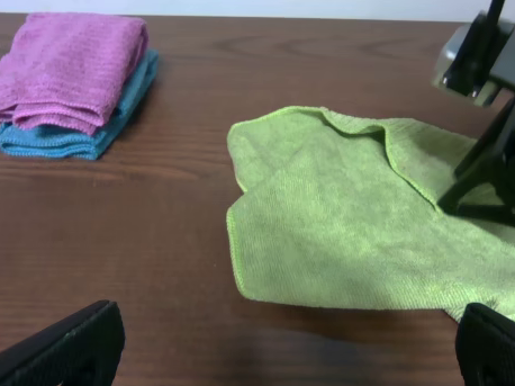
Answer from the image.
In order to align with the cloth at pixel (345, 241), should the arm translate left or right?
right
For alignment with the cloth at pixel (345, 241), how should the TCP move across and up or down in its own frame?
right by 4.3cm, then down by 7.5cm
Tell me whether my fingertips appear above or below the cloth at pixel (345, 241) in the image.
below
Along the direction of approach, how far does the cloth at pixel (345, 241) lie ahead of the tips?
15.0cm
